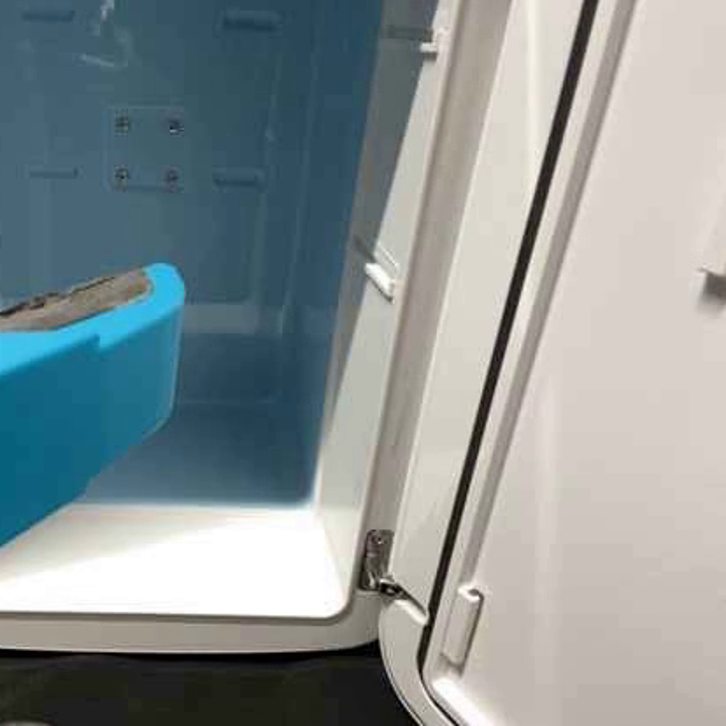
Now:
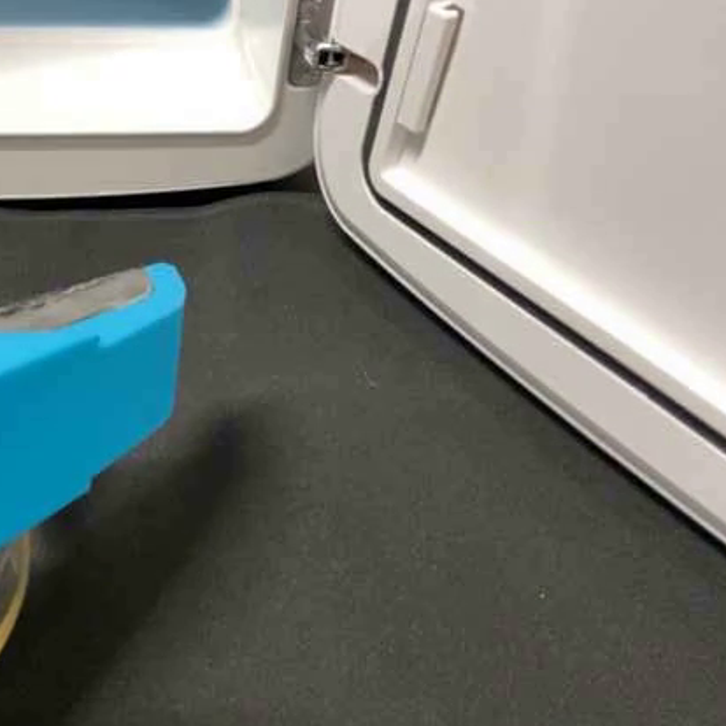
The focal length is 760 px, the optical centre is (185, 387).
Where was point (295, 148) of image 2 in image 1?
[366, 628]
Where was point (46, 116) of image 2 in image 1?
[174, 592]
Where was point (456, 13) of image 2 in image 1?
[478, 597]
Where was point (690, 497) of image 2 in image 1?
out of view
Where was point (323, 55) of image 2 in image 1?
[384, 586]
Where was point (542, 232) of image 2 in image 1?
out of view
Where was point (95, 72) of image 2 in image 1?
[211, 547]
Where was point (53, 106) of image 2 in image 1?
[180, 581]
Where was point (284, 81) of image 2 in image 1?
[355, 587]
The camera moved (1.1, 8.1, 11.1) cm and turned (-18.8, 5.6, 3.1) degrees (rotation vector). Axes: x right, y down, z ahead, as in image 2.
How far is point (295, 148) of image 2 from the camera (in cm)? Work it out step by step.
Same point in image 1: (366, 628)
Lens distortion: small
With the camera's turn undone = (366, 628) rotated by (18.8, -5.6, -3.1) degrees = (288, 362)
Disparity in y = 362 − 148 = 214 px
Pixels from centre = 362 − 387 = -25 px
Depth = (focal length × move down − pixels from centre × move ahead) ÷ disparity = (760 × 8.1 − (-25) × 11.1) ÷ 214 = (6156 − (-277.5)) ÷ 214 = 6433.5 ÷ 214 = 30.1 cm
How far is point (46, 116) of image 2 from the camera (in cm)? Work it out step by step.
Same point in image 1: (174, 592)
Lens distortion: small
With the camera's turn undone = (174, 592) rotated by (18.8, -5.6, -3.1) degrees = (104, 340)
Disparity in y = 340 − 116 = 224 px
Pixels from centre = 340 − 387 = -47 px
Depth = (focal length × move down − pixels from centre × move ahead) ÷ disparity = (760 × 8.1 − (-47) × 11.1) ÷ 224 = (6156 − (-521.7)) ÷ 224 = 6677.7 ÷ 224 = 29.8 cm
